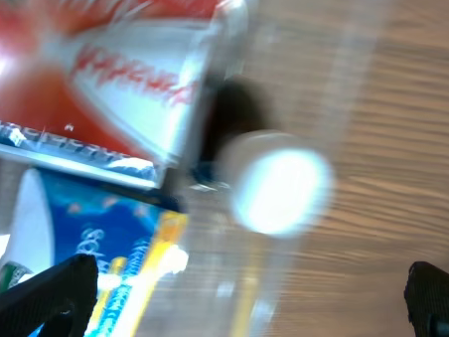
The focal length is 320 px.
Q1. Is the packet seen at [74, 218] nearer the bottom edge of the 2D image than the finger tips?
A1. no

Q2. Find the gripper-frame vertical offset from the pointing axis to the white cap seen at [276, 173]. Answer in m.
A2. 0.024 meters up

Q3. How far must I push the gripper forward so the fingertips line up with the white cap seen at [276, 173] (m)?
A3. 0.017 meters

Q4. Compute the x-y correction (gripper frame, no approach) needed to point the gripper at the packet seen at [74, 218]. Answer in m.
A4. 0.089 meters left and 0.026 meters down

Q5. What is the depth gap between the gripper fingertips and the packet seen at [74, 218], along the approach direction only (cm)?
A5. 6.1 centimeters

